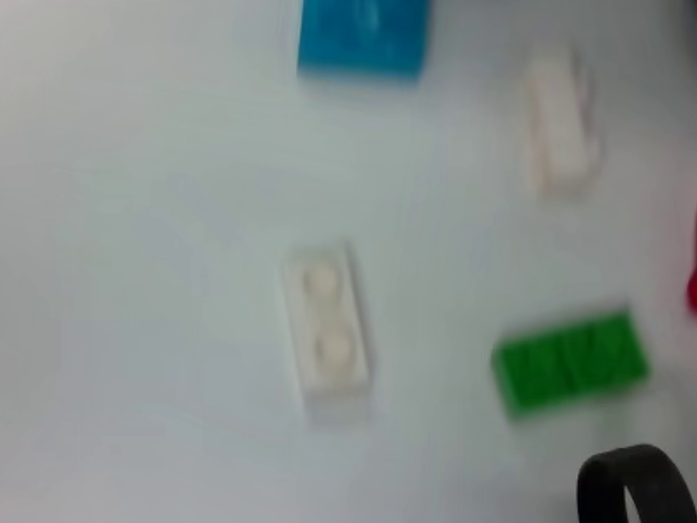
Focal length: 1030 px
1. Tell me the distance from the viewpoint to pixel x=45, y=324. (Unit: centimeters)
About 24.3 cm from the camera.
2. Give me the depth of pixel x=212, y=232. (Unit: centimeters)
About 25.2 cm.
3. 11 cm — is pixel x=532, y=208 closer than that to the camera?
no
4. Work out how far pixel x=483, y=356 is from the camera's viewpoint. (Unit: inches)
Depth: 9.8 in.
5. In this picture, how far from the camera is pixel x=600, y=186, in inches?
The camera is 10.4 in from pixel x=600, y=186.
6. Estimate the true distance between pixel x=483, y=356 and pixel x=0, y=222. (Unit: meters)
0.121 m or so.
